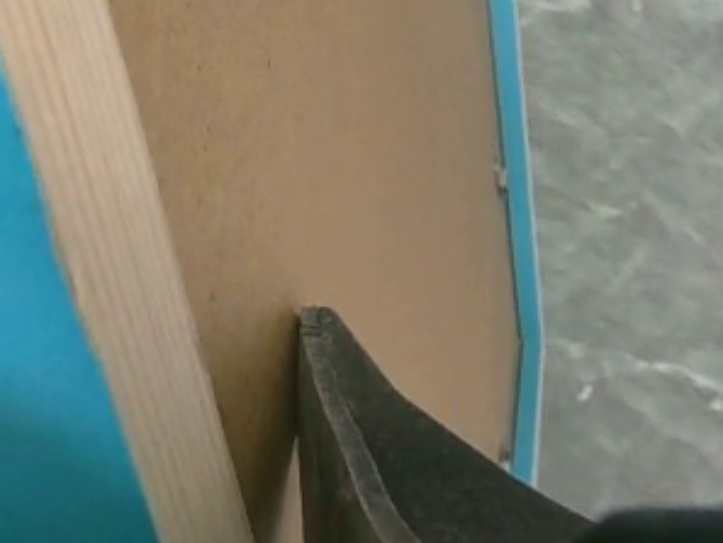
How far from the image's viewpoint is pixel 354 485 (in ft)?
0.274

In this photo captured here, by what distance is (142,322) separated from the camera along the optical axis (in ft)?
0.221

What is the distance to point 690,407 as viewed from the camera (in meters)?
0.527

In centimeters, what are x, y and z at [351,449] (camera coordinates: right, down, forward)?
(-0.1, 1.5, 9.2)

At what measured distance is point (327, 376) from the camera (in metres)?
0.111

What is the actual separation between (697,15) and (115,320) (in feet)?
1.695

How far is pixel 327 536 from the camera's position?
0.322 ft

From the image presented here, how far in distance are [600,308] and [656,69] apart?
119 millimetres

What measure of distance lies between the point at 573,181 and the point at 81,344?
0.456 meters

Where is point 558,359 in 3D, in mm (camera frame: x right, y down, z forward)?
(88, 39, 499)

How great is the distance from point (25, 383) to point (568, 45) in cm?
46.7

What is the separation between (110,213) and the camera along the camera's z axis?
0.206 ft

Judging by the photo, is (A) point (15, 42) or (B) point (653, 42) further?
(B) point (653, 42)

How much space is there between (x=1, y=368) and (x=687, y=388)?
19.47 inches

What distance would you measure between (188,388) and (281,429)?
0.052m

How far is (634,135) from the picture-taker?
0.517 meters

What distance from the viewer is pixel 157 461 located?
7.2cm

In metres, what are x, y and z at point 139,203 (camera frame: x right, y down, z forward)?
(-0.014, -0.004, 0.065)

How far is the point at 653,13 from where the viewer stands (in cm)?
52.4
